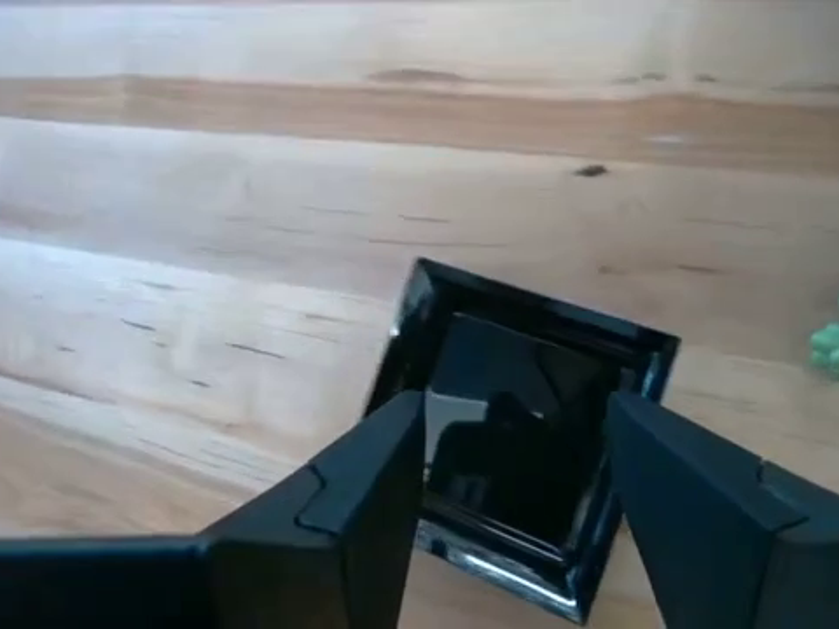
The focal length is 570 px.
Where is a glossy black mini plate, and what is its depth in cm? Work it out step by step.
Location: (516, 359)
Edge pixels: (458, 567), (548, 297)
Size in pixels = √((548 - 458)² + (567 - 297)²) = 285 px
True size ≈ 6.6 cm
Depth = focal length · true size / size in pixels = 570 · 6.6 / 285 = 13.2 cm
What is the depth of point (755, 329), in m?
0.129
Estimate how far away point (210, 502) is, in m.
0.164
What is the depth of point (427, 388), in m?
0.138
